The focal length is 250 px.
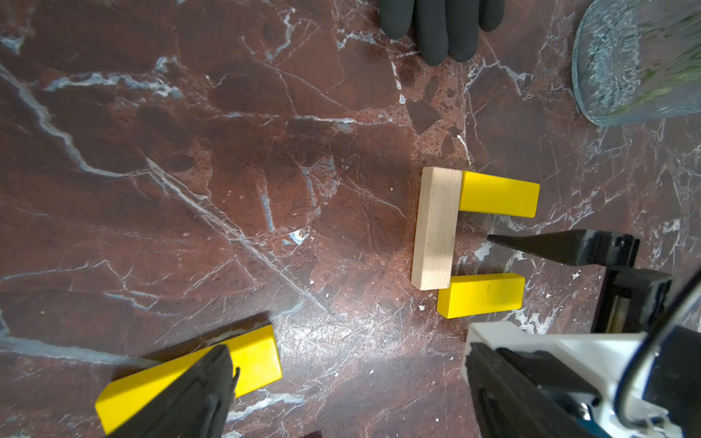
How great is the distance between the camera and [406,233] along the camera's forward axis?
0.198 m

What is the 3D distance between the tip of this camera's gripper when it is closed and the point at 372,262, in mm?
98

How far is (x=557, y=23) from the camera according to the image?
229mm

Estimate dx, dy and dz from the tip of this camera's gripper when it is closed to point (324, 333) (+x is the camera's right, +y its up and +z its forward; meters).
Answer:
(-0.019, -0.030, 0.087)

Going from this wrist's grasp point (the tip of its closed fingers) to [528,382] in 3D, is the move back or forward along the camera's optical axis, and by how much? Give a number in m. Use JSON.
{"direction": "back", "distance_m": 0.025}

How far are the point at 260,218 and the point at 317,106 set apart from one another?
0.255ft

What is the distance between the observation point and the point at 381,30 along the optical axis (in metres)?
0.170

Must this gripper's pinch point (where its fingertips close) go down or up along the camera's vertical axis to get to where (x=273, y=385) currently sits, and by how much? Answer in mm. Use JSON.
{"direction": "down", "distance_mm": 60}

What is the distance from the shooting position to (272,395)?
17.4 centimetres

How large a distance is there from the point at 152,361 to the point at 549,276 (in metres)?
0.362

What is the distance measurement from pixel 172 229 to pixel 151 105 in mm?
63

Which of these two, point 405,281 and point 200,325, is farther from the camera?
point 405,281

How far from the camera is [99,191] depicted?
0.127m

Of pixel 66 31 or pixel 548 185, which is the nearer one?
pixel 66 31

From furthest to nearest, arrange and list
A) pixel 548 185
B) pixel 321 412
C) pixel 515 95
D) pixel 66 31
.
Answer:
1. pixel 548 185
2. pixel 515 95
3. pixel 321 412
4. pixel 66 31

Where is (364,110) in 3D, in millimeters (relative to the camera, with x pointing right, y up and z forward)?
(11, 71, 173)

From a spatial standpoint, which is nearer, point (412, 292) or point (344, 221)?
point (344, 221)

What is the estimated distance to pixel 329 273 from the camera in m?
0.178

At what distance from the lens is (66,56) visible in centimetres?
11.7

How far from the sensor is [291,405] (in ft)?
0.591

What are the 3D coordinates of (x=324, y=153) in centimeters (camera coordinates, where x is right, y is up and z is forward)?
(-1.7, 4.1, 16.6)

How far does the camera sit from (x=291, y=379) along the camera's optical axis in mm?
178

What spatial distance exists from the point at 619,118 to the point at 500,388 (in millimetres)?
316

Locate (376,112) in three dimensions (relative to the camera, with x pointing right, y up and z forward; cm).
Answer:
(2.0, 7.1, 17.6)

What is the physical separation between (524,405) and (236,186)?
0.516 ft

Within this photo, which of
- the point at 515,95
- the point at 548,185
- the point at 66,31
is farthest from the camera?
the point at 548,185

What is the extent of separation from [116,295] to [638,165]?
533 millimetres
